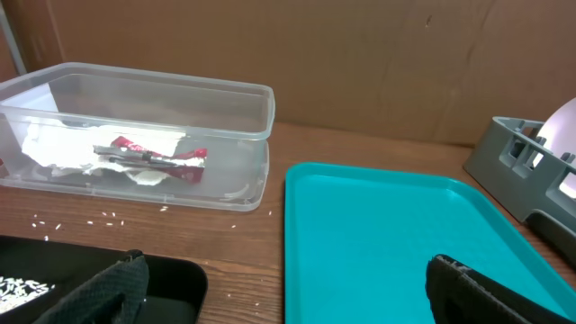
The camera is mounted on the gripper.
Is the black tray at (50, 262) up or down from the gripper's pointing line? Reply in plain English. Shift down.
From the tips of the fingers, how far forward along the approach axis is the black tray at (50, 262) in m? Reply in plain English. Around 0.122 metres to go.
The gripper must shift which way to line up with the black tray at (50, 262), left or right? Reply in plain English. For the black tray at (50, 262), it's left.
